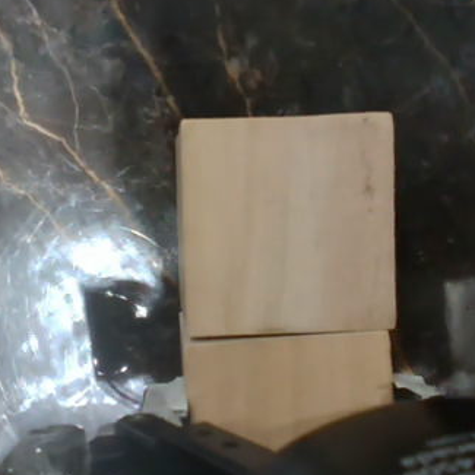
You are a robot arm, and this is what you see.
A grasp on the block at (287, 189) requires a jaw opening of about 2 inches.
